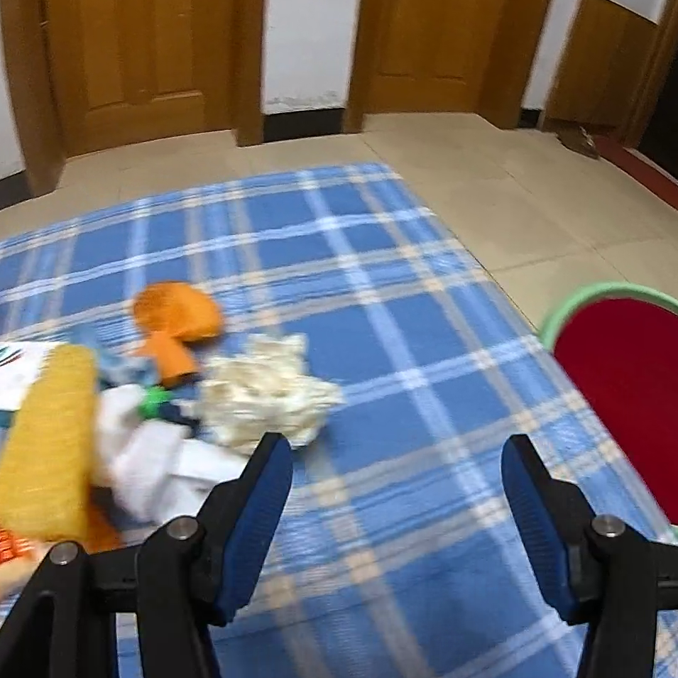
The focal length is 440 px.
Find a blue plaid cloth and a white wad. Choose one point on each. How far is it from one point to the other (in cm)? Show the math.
Blue plaid cloth: pixel (397, 643), depth: about 14.6 cm
White wad: pixel (263, 390), depth: about 17.2 cm
Offset in the image plane: about 11.8 cm
Depth offset = 17.2 - 14.6 = 2.6 cm
Total distance = sqrt(offset in the image plane^2 + depth offset^2) = sqrt(11.8^2 + 2.6^2) = 12.1 cm
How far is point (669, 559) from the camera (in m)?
0.066
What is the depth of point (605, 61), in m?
1.963
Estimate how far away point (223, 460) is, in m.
0.169
